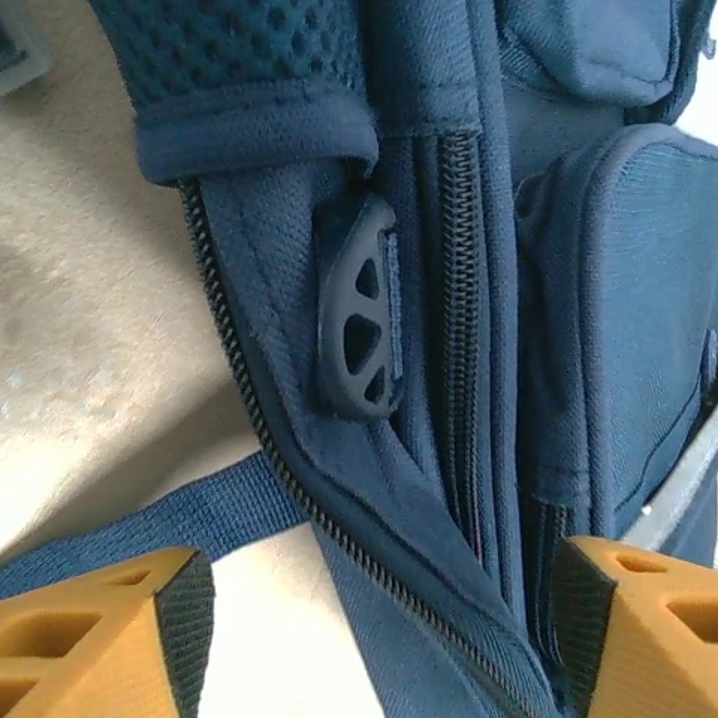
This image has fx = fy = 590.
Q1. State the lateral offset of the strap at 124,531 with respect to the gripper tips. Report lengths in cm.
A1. 5.6 centimetres to the left

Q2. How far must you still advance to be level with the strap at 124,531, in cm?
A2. Approx. 2.9 centimetres

